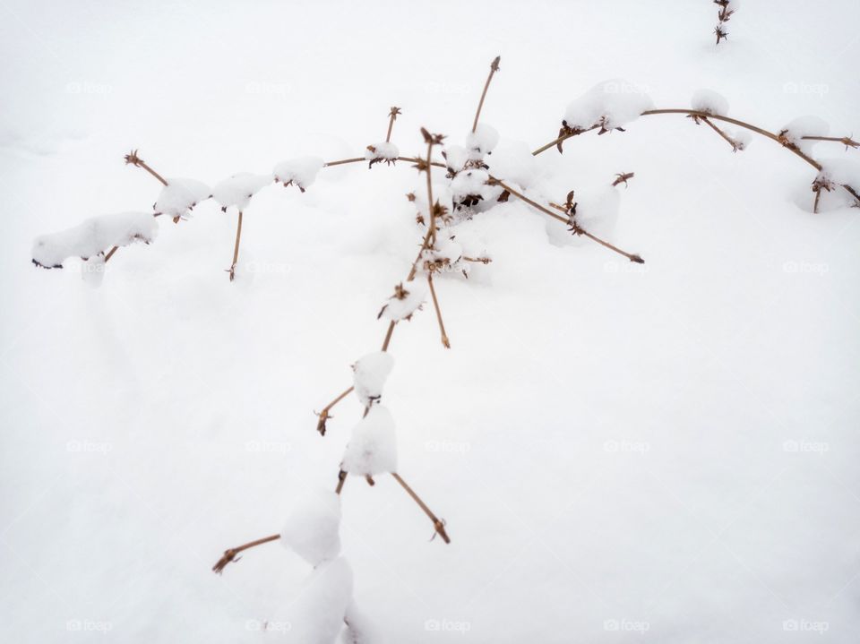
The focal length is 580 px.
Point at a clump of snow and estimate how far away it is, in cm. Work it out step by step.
Position in the image: (94, 237)
Endpoints: (32, 254), (156, 221)
Apparent span = √((156 - 32)² + (254 - 221)²) = 128 px
Real span ≈ 8.7 cm
Depth = focal length · real span / apparent span = 580 · 8.7 / 128 = 39.4 cm
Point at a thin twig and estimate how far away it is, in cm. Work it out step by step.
Position in the image: (485, 88)
Endpoints: (472, 133), (497, 55)
Apparent span = √((497 - 472)² + (133 - 55)²) = 82 px
Real span ≈ 5.8 cm
Depth = focal length · real span / apparent span = 580 · 5.8 / 82 = 41.0 cm
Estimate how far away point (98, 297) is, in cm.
46.9
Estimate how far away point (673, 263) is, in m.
0.461
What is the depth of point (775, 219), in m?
0.478
